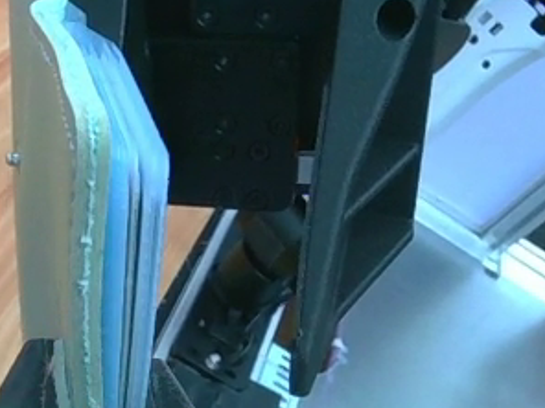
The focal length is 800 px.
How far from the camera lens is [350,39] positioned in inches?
7.00

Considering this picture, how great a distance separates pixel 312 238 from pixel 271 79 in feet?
0.209

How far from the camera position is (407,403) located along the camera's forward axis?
75.9cm

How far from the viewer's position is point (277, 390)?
681mm

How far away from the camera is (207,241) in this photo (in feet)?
2.460

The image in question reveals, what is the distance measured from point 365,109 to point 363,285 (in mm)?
44

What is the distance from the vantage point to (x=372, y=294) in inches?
32.78

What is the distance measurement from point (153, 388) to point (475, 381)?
29.84 inches

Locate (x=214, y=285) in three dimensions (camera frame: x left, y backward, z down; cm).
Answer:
(5.3, -71.2, 7.3)

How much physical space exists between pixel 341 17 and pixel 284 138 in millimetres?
49

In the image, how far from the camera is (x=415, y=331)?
830 mm

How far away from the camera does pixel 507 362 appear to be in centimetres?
87.2

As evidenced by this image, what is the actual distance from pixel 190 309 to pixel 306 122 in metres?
0.487

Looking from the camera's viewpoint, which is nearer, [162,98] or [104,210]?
[104,210]

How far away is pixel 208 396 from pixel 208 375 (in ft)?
0.061

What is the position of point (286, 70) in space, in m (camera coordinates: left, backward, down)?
(-0.002, -0.212, -0.034)

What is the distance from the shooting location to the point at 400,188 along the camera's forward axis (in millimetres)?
211

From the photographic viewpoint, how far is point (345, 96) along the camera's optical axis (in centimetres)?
17.4

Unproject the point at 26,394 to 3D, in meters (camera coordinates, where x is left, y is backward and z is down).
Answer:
(0.034, -0.106, 0.027)
